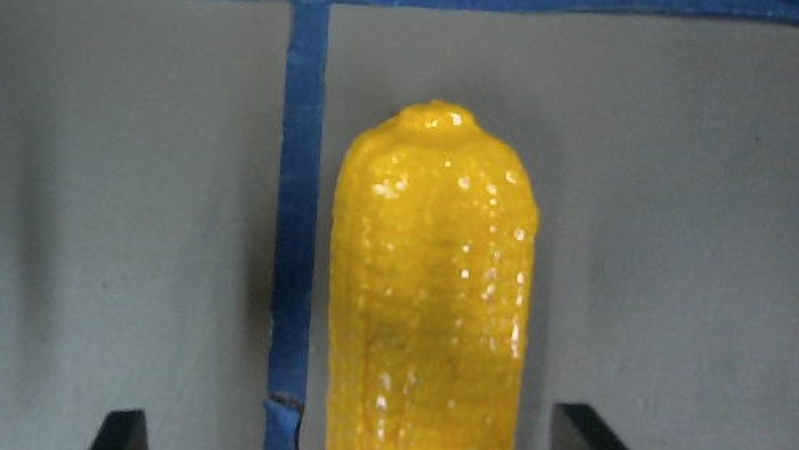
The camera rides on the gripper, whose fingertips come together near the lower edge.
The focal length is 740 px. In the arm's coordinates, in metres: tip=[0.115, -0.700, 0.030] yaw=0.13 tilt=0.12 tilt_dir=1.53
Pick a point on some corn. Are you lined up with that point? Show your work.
Corn: pixel (431, 324)
Going straight down, the gripper lands at: (346, 436)
Offset right in the picture ≈ 0.018 m
Offset up in the picture ≈ 0.026 m
Picture right, in the arm's axes = (cos(yaw), sin(yaw)) = (cos(0.13), sin(0.13)) = (0.992, 0.130)
Picture up, in the arm's axes = (-sin(yaw), cos(yaw)) = (-0.130, 0.992)
Move = offset right × picture right + offset up × picture up = 0.018 × (0.992, 0.130) + 0.026 × (-0.130, 0.992) = (0.014, 0.028) m
Target = tip + move = (0.115, -0.700) + (0.014, 0.028) = (0.129, -0.672) m
Distance to move = √(0.014² + 0.028²) = 0.031 m
Lined up (within 0.02 m)? 0.031 ≥ 0.02, so no
